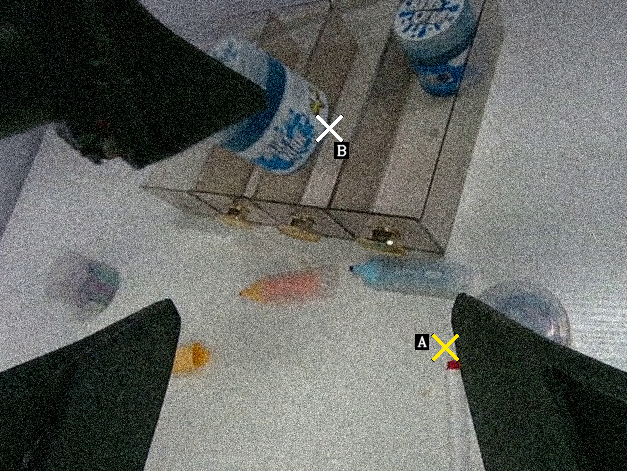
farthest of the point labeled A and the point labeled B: the point labeled B
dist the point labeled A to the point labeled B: 25.4 centimeters
